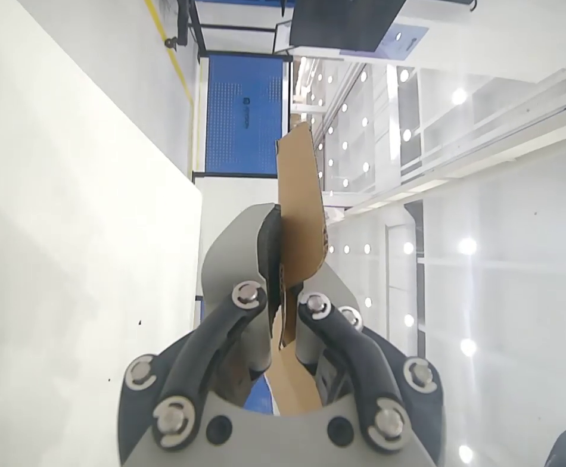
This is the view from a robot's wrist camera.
which one closer to camera, point (109,285) or point (380,249)?
Point (109,285)
Let me know the depth of point (372,31).
2.30m
What's the z-distance of point (528,124) from the camera?
3.58m
Give the depth of point (545,304) relative to the camera.
3.41m
Please compute the straight-line distance between point (109,285) and point (545,304).
4.72m
Is point (155,154) less than 0.2m out from the lens?
Nope
How far does the camera sit from point (559,151)?
3.41m
In the actual world, point (528,124) is how far from point (372,31)?
2.81m
